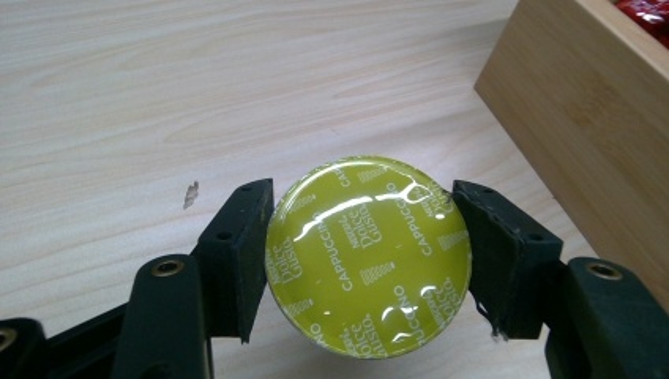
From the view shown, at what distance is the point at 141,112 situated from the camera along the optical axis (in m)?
0.200

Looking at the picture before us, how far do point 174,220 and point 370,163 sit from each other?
12.1 centimetres

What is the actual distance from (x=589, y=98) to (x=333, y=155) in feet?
0.397

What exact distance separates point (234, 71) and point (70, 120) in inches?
3.86

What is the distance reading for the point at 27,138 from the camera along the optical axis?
189 millimetres

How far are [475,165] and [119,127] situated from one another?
202mm

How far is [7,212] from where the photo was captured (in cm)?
16.6

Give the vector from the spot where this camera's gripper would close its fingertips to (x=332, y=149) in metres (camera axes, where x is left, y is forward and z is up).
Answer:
(0.011, 0.077, 0.030)

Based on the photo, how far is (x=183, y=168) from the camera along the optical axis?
18.2cm

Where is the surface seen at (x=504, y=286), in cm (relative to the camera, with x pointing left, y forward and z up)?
(-3.6, 7.3, -2.1)

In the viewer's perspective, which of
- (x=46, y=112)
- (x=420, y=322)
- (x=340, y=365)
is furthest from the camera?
(x=46, y=112)

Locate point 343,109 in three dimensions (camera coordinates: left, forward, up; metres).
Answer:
(-0.005, 0.206, 0.048)

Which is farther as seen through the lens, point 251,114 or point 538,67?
point 251,114

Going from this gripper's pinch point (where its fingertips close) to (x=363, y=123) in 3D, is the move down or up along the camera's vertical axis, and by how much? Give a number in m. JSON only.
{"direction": "up", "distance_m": 0.046}

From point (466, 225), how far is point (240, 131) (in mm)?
145

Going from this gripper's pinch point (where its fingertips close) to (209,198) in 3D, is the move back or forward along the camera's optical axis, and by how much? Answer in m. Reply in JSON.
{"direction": "forward", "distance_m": 0.060}

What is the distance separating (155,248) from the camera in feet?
0.521

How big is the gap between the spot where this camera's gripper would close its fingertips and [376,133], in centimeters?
9.4

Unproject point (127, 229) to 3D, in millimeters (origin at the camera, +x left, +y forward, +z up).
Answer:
(100, 163, -19)

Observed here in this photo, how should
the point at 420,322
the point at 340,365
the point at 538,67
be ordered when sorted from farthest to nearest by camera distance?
the point at 538,67
the point at 340,365
the point at 420,322

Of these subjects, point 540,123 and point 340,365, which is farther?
point 540,123

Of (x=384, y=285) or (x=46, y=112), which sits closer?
(x=384, y=285)

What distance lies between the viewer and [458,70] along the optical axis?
227 millimetres

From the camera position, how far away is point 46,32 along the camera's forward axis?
0.234 meters

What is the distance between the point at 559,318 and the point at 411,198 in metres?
0.038

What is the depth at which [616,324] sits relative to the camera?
0.051m

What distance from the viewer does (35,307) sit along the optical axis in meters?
0.145
